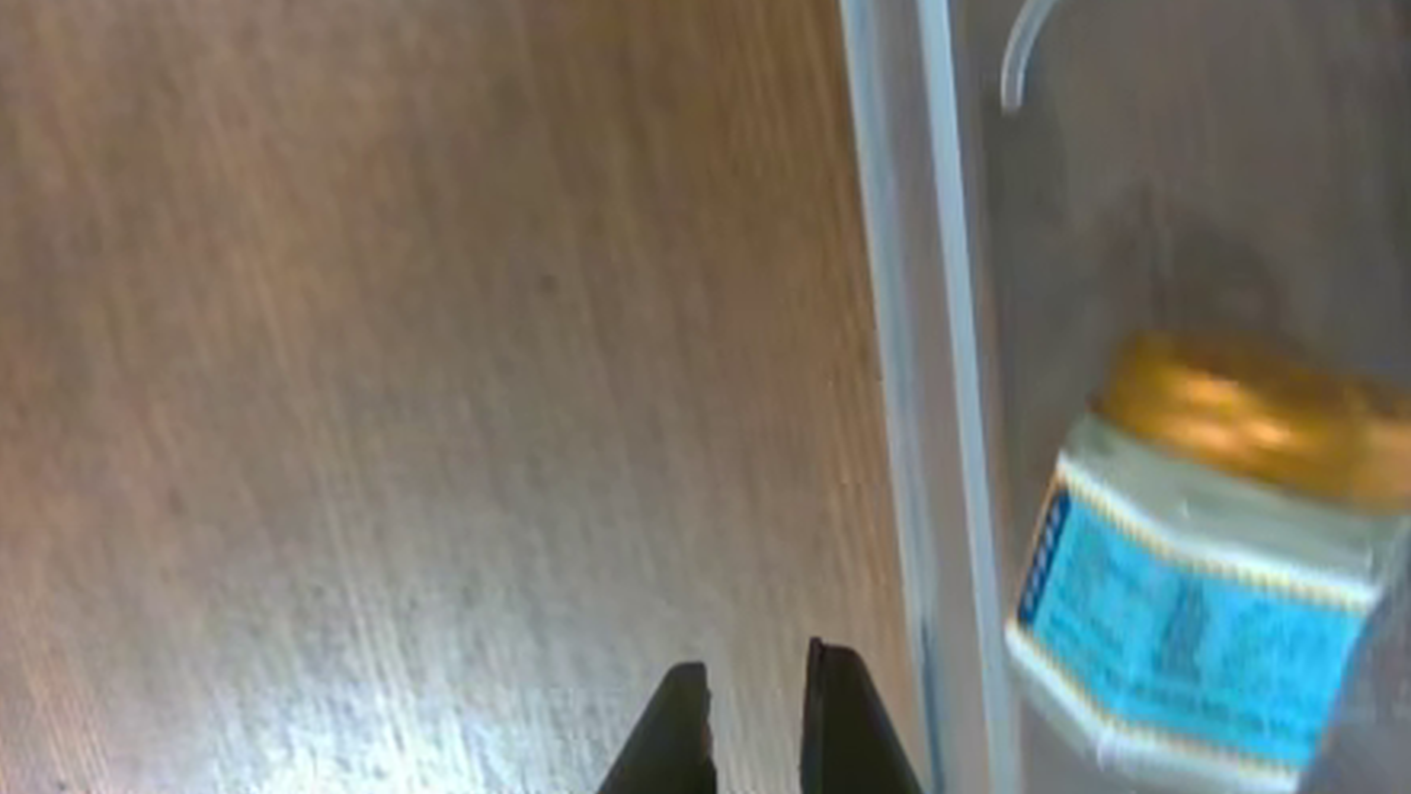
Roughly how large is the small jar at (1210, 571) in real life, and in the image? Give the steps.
Actual size ≈ 5.6 cm
Opposite edges: (1138, 780), (1286, 356)
Apparent size = √((1286 - 1138)² + (780 - 356)²) = 449 px
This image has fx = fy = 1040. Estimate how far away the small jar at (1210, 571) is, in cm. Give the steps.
Depth = focal length · actual size / apparent size = 1040 · 5.6 / 449 = 13.0 cm
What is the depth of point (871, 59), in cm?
16.0
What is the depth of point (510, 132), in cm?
17.2
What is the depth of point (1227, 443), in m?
0.127
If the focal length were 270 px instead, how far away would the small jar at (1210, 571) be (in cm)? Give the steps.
Depth = focal length · actual size / apparent size = 270 · 5.6 / 449 = 3.4 cm
